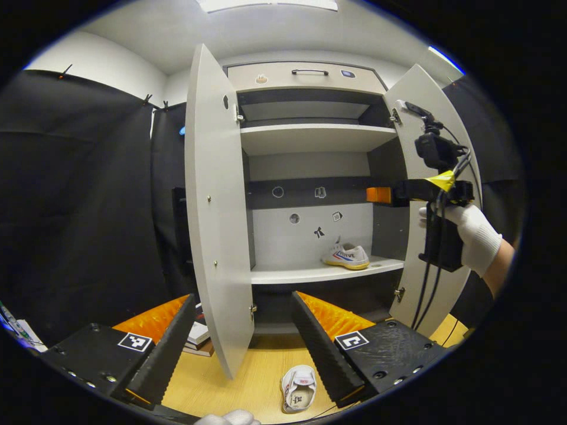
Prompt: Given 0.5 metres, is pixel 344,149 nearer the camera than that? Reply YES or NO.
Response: NO

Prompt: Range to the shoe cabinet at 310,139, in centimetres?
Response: ~52.3 centimetres

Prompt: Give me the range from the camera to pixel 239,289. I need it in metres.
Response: ~0.331 metres

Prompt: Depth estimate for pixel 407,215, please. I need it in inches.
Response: ~18.3 inches

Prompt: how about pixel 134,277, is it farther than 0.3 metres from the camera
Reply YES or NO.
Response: YES

